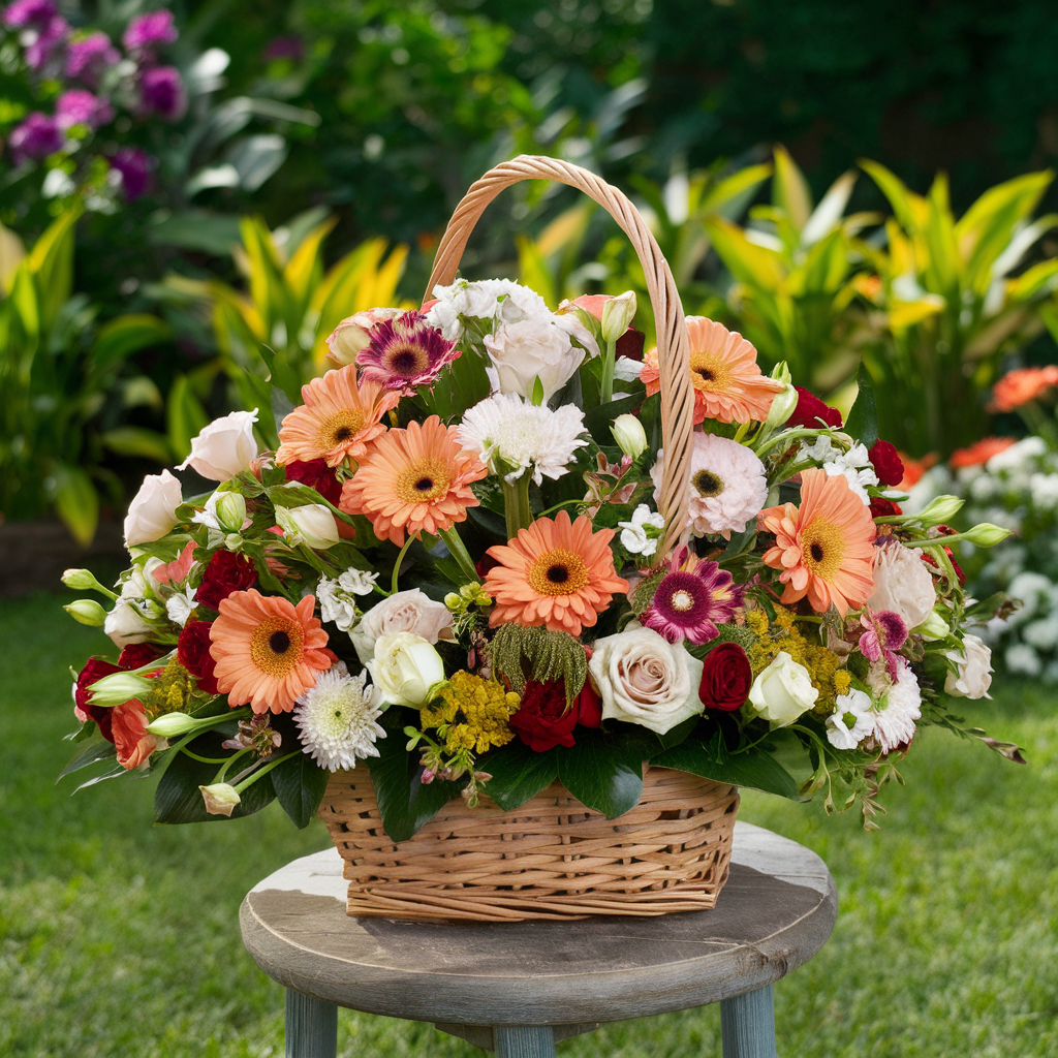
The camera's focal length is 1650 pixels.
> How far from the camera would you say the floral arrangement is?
About 1.032m.
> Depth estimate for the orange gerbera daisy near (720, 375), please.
About 1.125m.
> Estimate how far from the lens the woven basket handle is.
About 1.064m.
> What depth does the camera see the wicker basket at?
About 1.053m.
